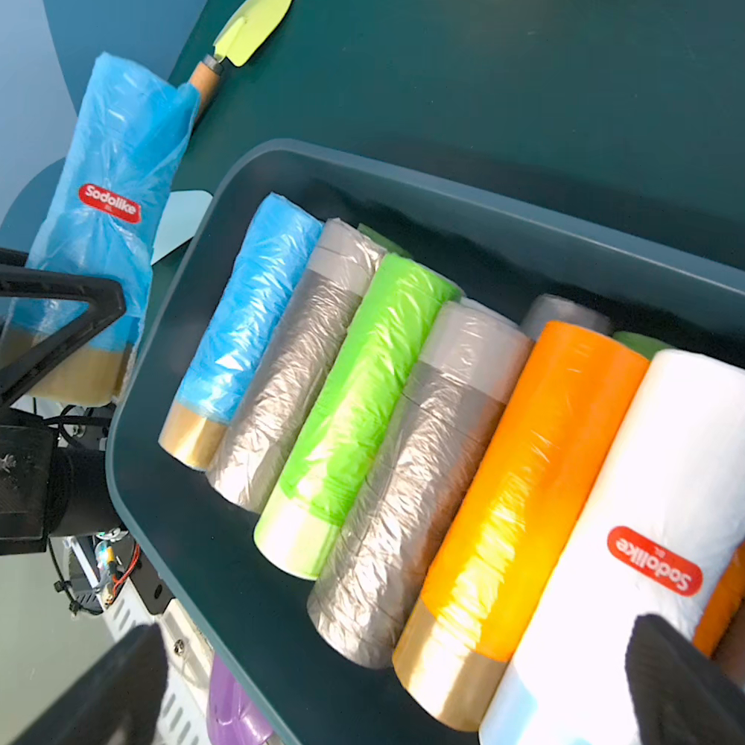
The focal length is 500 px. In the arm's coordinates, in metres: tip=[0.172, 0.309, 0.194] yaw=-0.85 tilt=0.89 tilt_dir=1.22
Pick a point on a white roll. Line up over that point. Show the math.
White roll: pixel (665, 507)
Spot straight below the gripper: (533, 607)
Offset right in the picture ≈ 0.045 m
Offset up in the picture ≈ 0.032 m
Picture right, in the arm's axes = (cos(yaw), sin(yaw)) = (cos(-0.85), sin(-0.85)) = (0.660, -0.751)
Picture up, in the arm's axes = (-sin(yaw), cos(yaw)) = (0.751, 0.660)
Move = offset right * picture right + offset up * picture up = 0.045 * (0.660, -0.751) + 0.032 * (0.751, 0.660) = (0.054, -0.013) m
New position = tip + move = (0.172, 0.309) + (0.054, -0.013) = (0.226, 0.296) m
Distance to move = sqrt(0.054^2 + (-0.013)^2) = 0.056 m
Already lined up (within 0.02 m)? 0.056 >= 0.02, so no
